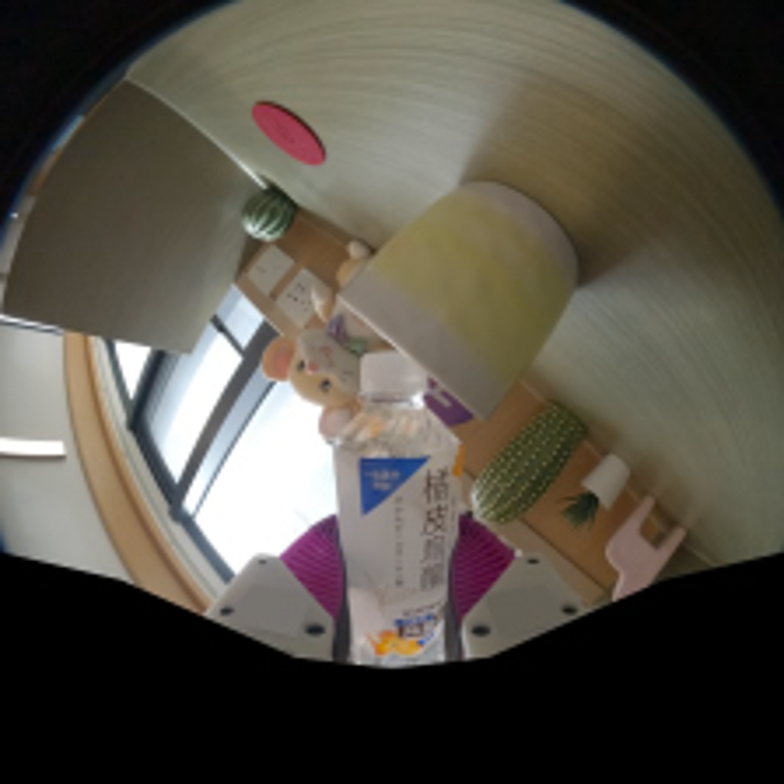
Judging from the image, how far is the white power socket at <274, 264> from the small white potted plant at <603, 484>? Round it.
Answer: 67 cm or so.
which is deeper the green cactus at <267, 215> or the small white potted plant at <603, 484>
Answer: My answer is the green cactus.
